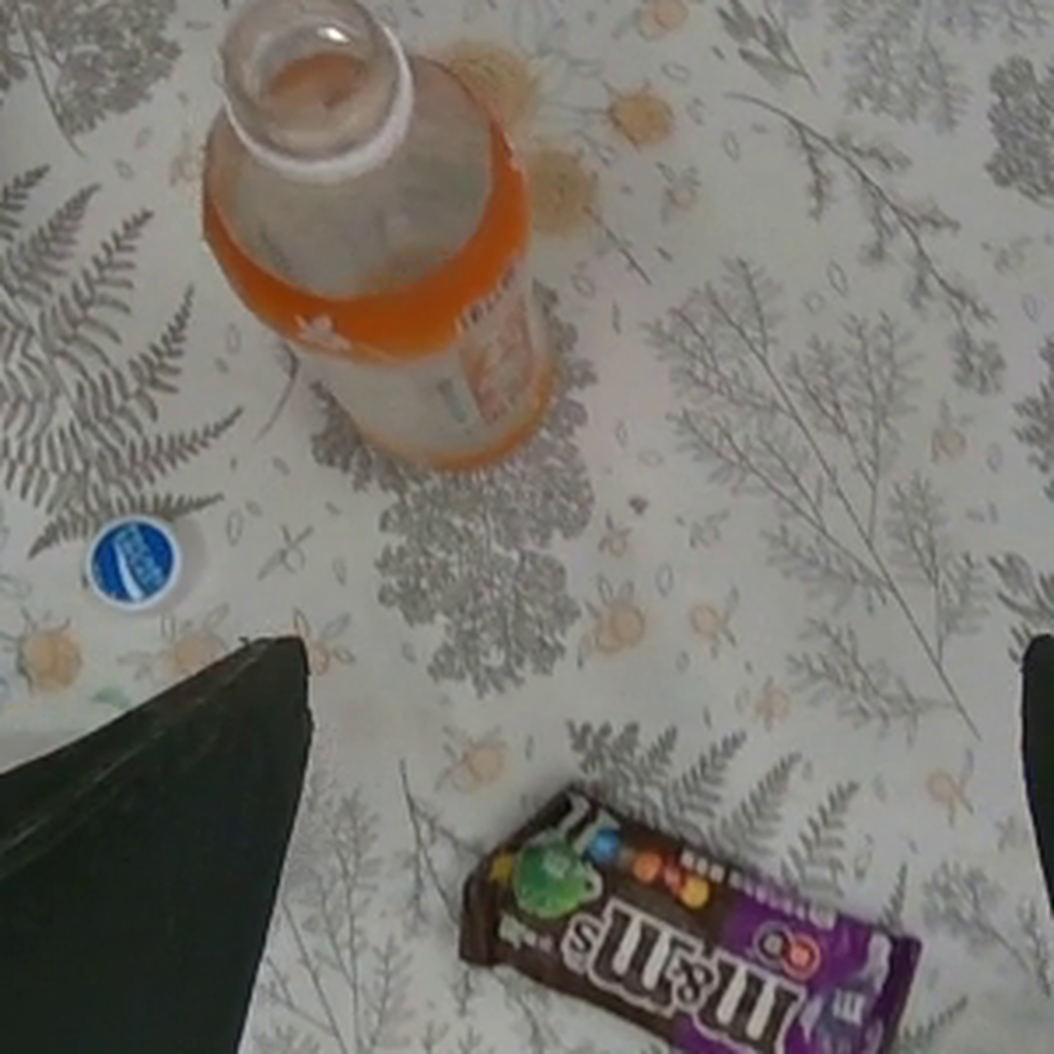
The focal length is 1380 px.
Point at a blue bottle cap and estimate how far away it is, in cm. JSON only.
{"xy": [131, 551], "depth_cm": 40.8}
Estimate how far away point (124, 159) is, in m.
0.441
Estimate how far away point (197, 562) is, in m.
0.423
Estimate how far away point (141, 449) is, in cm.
42.7
